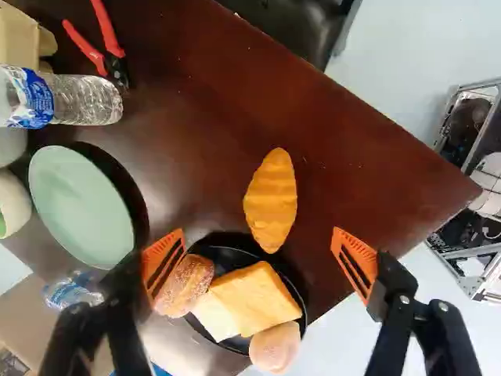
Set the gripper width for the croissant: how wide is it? Looks like 65 mm.
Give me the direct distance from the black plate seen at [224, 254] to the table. About 226 mm.
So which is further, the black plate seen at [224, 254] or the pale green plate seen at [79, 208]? The pale green plate lies farther out.
